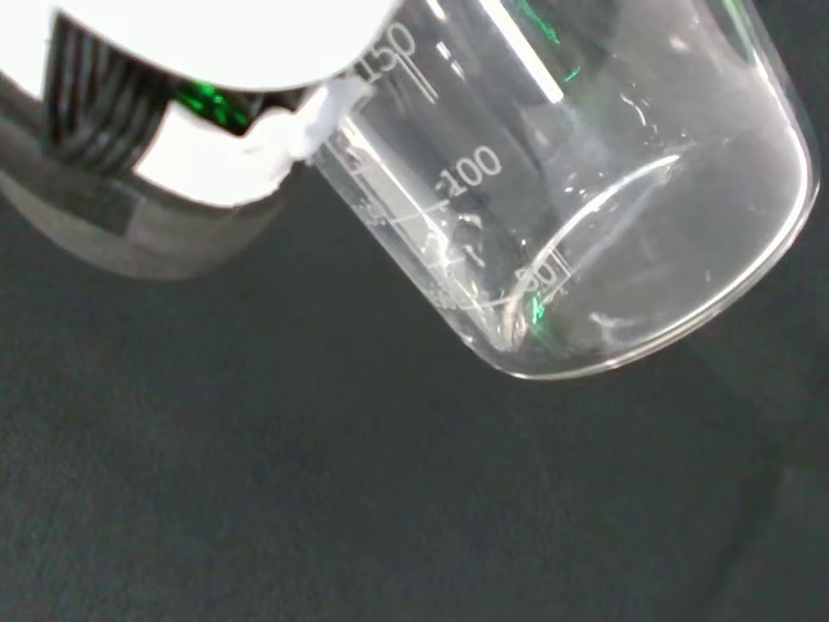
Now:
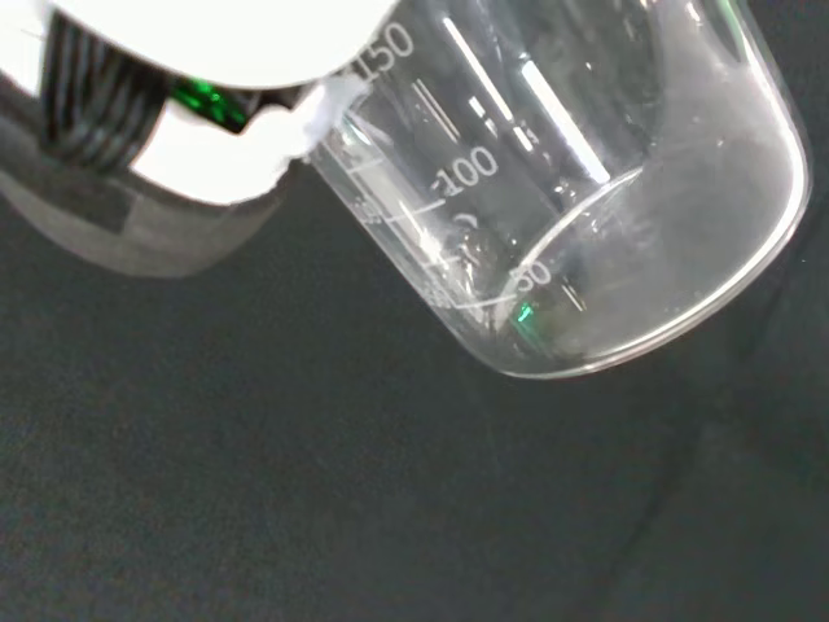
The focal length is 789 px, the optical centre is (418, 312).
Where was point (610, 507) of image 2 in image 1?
[683, 553]
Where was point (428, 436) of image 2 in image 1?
[477, 475]
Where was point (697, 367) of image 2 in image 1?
[769, 399]
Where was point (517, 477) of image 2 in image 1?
[576, 519]
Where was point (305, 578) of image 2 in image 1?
out of view
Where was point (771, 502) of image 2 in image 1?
out of view
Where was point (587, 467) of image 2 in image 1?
[653, 508]
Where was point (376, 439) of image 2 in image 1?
[422, 479]
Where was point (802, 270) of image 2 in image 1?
out of view
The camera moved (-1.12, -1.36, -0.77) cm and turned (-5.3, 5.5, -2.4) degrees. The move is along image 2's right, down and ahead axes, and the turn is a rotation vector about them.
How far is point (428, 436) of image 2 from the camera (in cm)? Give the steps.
In image 1: (477, 475)
Lens distortion: small
With the camera's turn undone = (477, 475) rotated by (5.3, -5.5, 2.4) degrees = (396, 401)
Parallax in y = 401 - 436 = -35 px
Pixels from centre = 401 - 312 = 89 px
Depth = (focal length × move down - pixels from centre × move ahead) / parallax = (789 × (-1.36) - 89 × (-0.77)) / (-35) = (-1073.04 - (-68.53)) / (-35) = -1004.51 / (-35) = 28.7 cm
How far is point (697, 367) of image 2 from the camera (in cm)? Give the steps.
In image 1: (769, 399)
Lens distortion: small
With the camera's turn undone = (769, 399) rotated by (5.3, -5.5, 2.4) degrees = (678, 336)
Parallax in y = 336 - 367 = -31 px
Pixels from centre = 336 - 312 = 24 px
Depth = (focal length × move down - pixels from centre × move ahead) / parallax = (789 × (-1.36) - 24 × (-0.77)) / (-31) = (-1073.04 - (-18.48)) / (-31) = -1054.56 / (-31) = 34.0 cm
